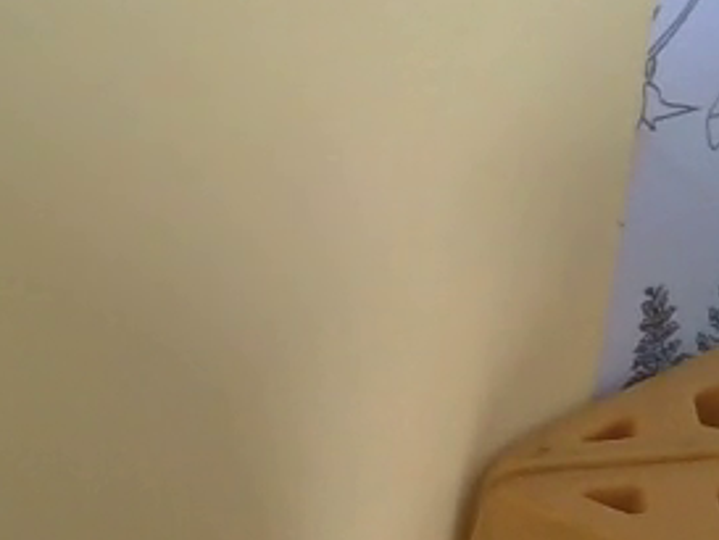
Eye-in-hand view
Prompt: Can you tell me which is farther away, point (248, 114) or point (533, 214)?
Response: Point (533, 214) is farther.

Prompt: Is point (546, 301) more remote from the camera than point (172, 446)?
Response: yes

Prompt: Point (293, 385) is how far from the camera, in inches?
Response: Estimated at 3.4 inches.

